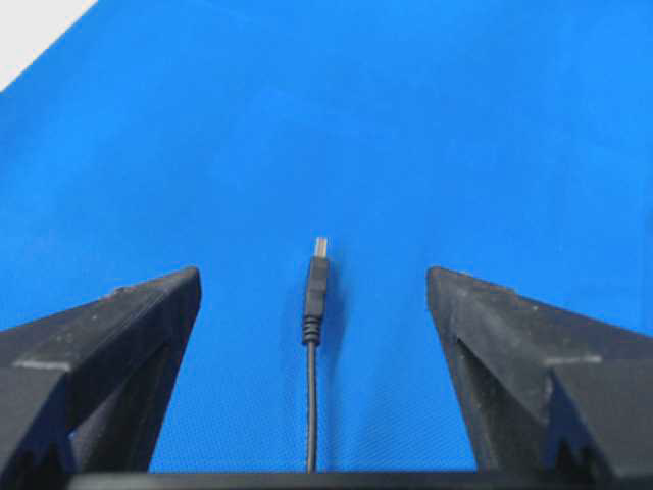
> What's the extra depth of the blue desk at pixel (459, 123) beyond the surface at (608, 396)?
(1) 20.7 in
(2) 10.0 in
2
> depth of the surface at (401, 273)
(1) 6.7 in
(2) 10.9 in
2
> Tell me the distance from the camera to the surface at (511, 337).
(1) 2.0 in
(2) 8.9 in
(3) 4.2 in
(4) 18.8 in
3
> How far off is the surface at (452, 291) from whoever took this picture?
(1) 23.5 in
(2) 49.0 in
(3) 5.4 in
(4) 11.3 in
3
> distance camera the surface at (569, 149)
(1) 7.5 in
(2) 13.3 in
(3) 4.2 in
2
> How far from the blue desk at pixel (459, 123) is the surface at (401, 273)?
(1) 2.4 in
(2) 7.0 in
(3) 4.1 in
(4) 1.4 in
3
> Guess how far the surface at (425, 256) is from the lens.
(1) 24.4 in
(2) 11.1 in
2
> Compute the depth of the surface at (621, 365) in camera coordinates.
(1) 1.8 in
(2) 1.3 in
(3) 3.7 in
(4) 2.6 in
3
